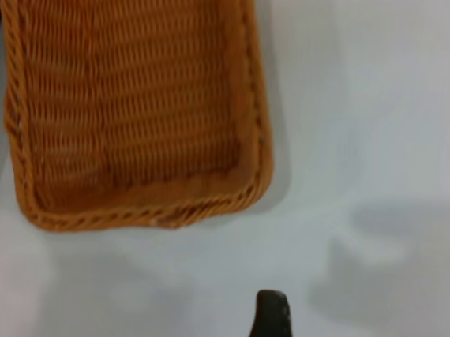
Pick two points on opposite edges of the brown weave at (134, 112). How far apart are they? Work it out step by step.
Real size ≈ 20.5 cm
Opposite edges: (4, 116), (266, 109)
Size in the image = sqrt((266 - 4)^2 + (116 - 109)^2) = 262 px
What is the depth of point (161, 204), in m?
0.35
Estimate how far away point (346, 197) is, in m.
0.40
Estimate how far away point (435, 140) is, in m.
0.39
